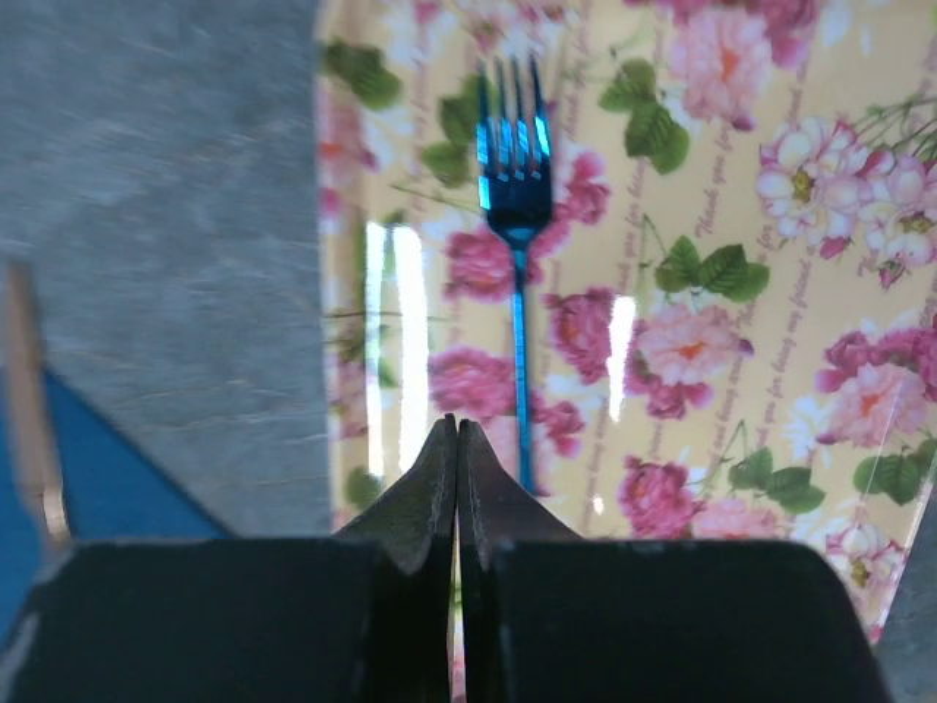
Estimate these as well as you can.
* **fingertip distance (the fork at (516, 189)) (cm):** 9.0
